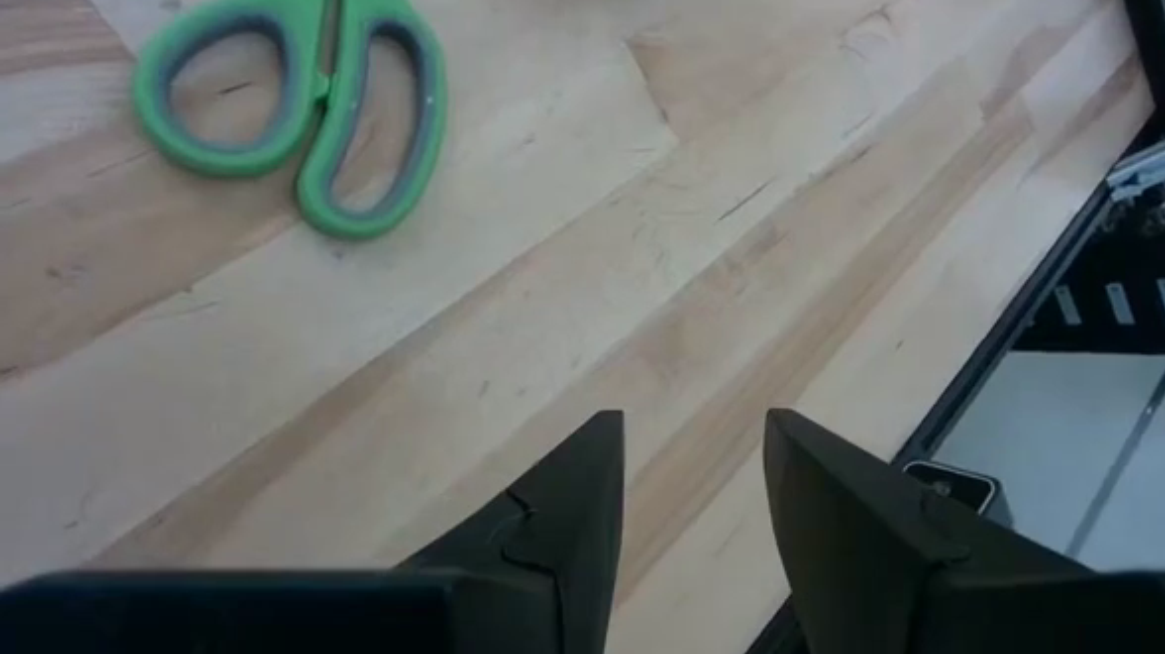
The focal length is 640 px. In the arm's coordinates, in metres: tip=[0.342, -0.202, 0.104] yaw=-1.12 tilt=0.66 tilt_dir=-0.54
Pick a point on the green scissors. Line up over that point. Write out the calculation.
Green scissors: at (300, 106)
Where the gripper would land: (476, 378)
Offset right in the image: about -0.052 m
Offset up in the image: about 0.078 m
Image right, in the arm's axes = (cos(yaw), sin(yaw)) = (cos(-1.12), sin(-1.12)) = (0.436, -0.900)
Image up, in the arm's axes = (-sin(yaw), cos(yaw)) = (0.900, 0.436)
Move = offset right * image right + offset up * image up = -0.052 * (0.436, -0.900) + 0.078 * (0.900, 0.436) = (0.048, 0.081) m
Goal = tip + move = (0.342, -0.202) + (0.048, 0.081) = (0.390, -0.121) m
Length of the move = sqrt(0.048^2 + 0.081^2) = 0.094 m
Already lined up (within 0.02 m)? 0.094 >= 0.02, so no
